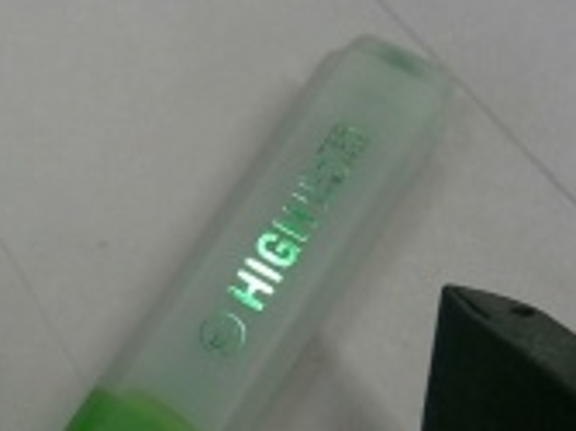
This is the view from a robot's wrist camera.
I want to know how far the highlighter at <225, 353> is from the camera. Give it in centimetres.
11.6 cm
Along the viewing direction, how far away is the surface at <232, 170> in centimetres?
14.4 cm
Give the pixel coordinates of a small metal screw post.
I can't find the small metal screw post in this picture.
